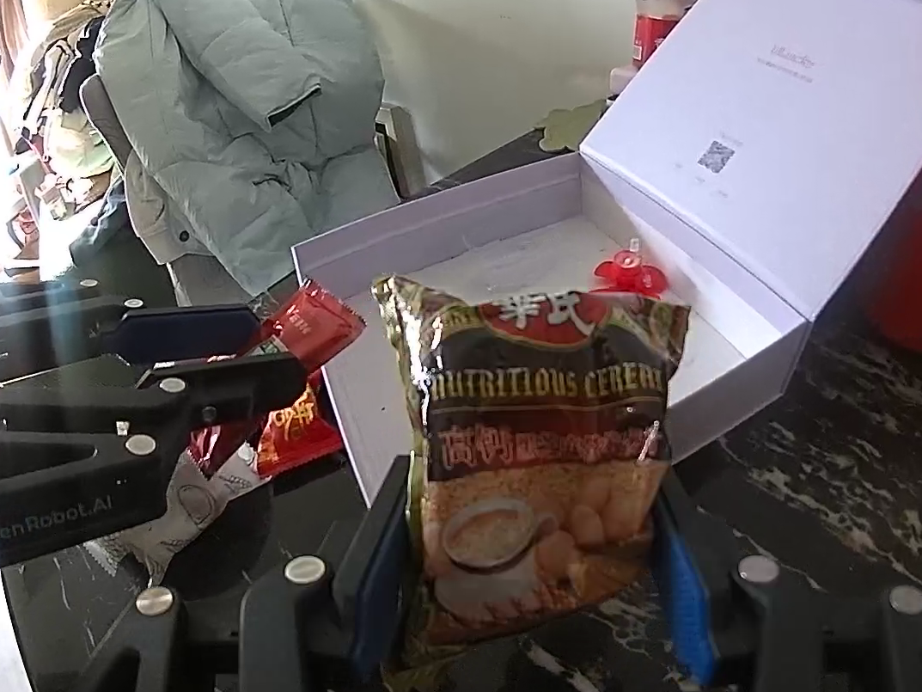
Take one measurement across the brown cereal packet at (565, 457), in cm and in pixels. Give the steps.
True size ≈ 4.9 cm
Edge pixels: (411, 470), (669, 449)
Apparent size = √((669 - 411)² + (470 - 449)²) = 259 px
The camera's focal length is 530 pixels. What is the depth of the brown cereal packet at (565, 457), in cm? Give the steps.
Depth = focal length · true size / apparent size = 530 · 4.9 / 259 = 10.0 cm
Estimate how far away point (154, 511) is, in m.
0.092
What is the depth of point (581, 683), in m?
0.183
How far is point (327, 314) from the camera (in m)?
0.171
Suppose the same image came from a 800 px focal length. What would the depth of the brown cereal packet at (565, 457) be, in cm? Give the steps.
Depth = focal length · true size / apparent size = 800 · 4.9 / 259 = 15.1 cm
